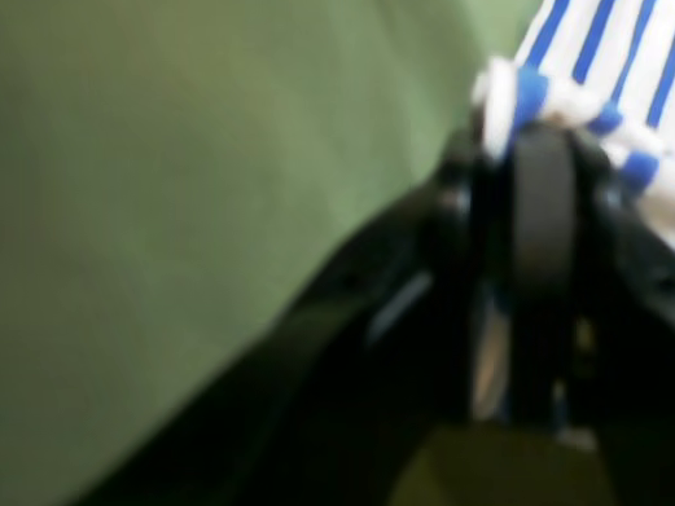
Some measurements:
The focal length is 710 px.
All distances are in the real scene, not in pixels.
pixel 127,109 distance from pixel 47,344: 73 mm.
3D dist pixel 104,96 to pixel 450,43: 110 mm.
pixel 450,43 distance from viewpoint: 236 mm.
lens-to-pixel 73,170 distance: 232 mm.
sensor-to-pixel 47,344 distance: 220 mm.
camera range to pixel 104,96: 238 mm.
